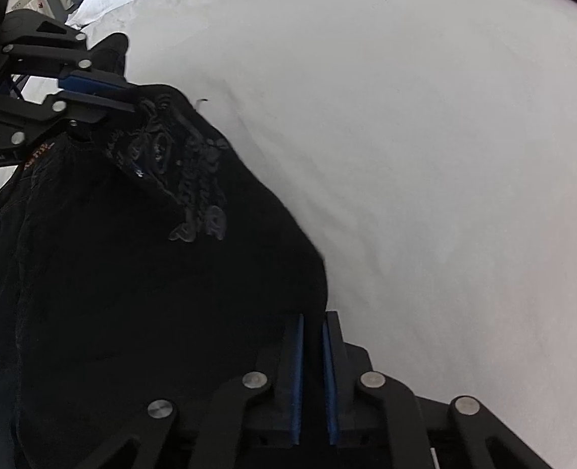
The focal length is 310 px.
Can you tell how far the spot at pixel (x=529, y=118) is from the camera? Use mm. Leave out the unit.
165
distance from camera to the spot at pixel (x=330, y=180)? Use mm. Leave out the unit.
171
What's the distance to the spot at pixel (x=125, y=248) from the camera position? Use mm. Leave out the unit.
175
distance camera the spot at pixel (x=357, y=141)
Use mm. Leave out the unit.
180
